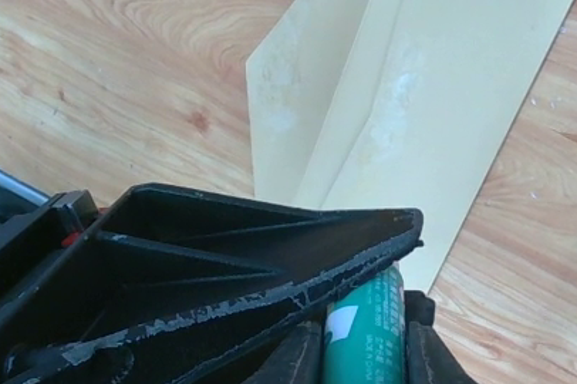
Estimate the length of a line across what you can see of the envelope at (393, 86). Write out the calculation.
Actual size ≈ 15.2 cm
Endpoints: (274, 27), (502, 140)
Apparent size = √((502 - 274)² + (140 - 27)²) = 254 px
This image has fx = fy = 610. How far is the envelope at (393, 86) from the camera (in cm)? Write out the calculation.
Depth = focal length × actual size / apparent size = 610 × 15.2 / 254 = 36.5 cm
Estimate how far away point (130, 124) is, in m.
0.463
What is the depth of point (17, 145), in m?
0.514
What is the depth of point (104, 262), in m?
0.151
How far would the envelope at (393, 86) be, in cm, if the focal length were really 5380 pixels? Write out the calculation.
Depth = focal length × actual size / apparent size = 5380 × 15.2 / 254 = 322.0 cm
